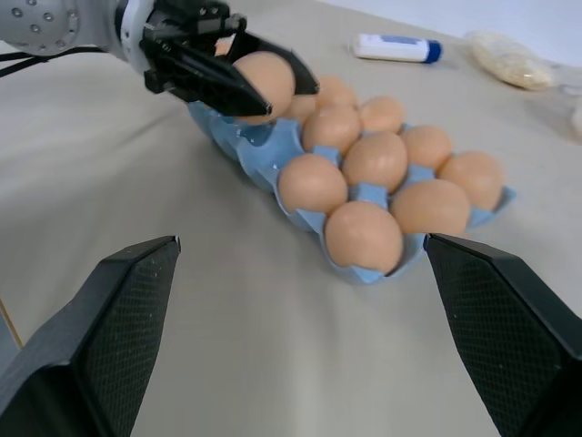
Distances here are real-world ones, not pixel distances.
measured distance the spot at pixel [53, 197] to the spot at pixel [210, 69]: 0.150 metres
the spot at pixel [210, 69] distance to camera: 0.204 metres
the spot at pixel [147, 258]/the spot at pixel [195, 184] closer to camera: the spot at pixel [147, 258]
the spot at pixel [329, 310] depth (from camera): 0.200 metres
